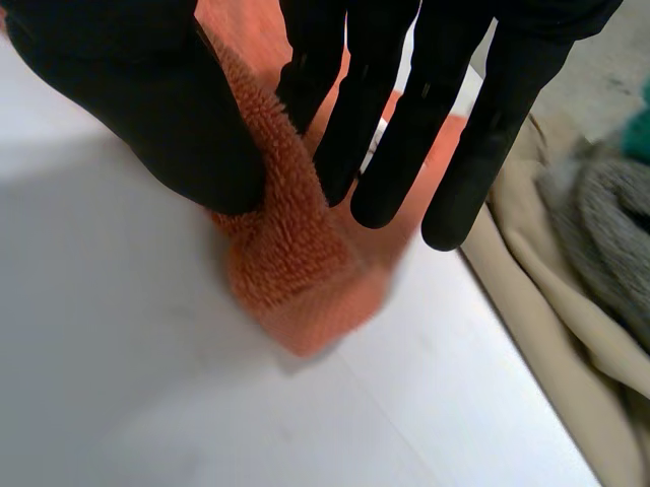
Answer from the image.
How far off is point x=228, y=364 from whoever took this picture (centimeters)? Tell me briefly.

It's roughly 10.2 cm from the lens.

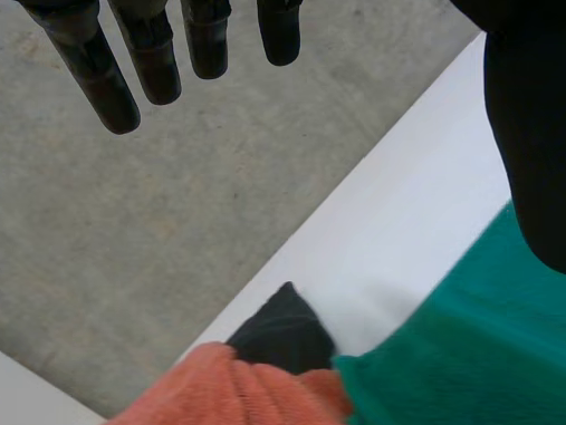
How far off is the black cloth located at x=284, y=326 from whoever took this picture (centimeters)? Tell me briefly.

It's roughly 35.0 cm from the lens.

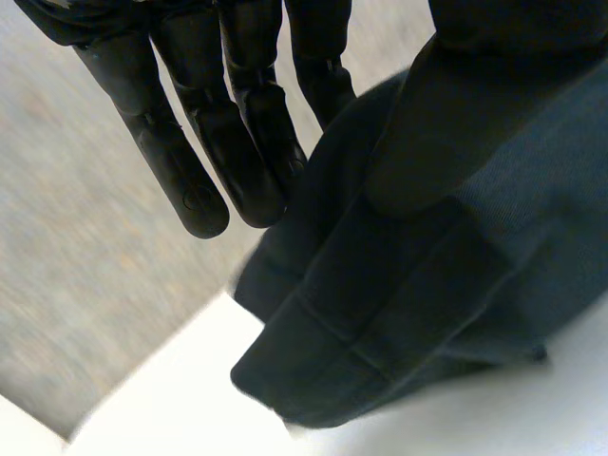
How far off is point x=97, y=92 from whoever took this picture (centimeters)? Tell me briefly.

It's roughly 56.9 cm from the lens.

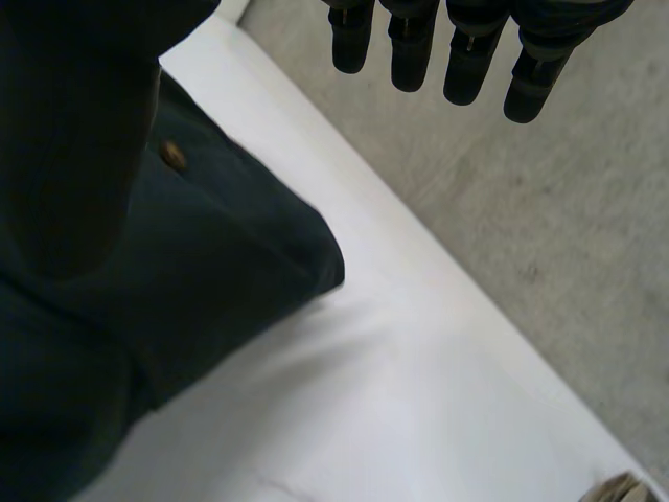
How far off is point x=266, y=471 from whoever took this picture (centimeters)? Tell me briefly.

It's roughly 19.6 cm from the lens.

